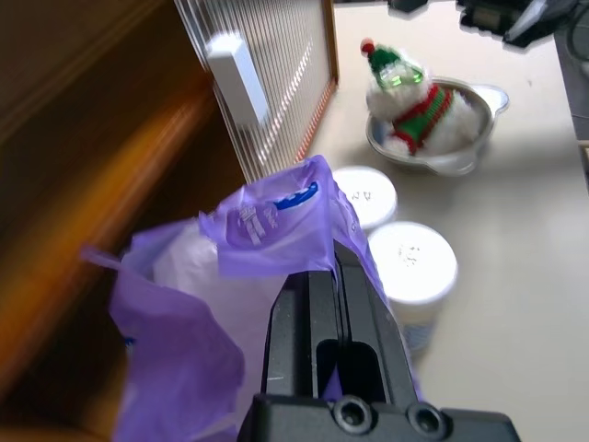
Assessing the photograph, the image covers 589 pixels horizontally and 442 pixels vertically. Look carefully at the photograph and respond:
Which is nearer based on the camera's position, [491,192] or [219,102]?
[219,102]

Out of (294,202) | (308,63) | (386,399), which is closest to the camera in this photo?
(386,399)

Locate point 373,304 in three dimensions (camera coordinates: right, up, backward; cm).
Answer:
(1.6, -1.7, -7.6)

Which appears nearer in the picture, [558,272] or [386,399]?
[386,399]

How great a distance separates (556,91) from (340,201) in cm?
46.9

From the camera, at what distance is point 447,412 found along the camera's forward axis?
2.35 inches

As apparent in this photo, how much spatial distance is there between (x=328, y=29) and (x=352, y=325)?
0.465 m

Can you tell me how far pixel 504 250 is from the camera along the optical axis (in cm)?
32.2

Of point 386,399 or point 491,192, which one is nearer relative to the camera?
point 386,399

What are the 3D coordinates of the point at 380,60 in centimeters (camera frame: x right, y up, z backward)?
(8.2, 15.5, -34.6)

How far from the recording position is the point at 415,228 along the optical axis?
0.750 ft

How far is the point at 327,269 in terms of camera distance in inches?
3.32

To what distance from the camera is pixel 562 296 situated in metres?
0.282

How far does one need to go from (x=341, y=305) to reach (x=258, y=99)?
198mm

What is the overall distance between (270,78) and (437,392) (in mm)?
279

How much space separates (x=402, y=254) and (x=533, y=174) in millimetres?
252

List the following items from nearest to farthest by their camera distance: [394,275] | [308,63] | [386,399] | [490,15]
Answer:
[386,399], [394,275], [490,15], [308,63]

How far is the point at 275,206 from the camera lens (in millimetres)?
119

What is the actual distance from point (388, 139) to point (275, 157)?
5.29 inches

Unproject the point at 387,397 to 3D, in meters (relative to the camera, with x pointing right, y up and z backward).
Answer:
(0.016, -0.031, -0.063)

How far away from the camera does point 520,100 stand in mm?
440

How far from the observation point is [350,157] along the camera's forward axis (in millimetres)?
431

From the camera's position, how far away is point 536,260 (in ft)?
1.012
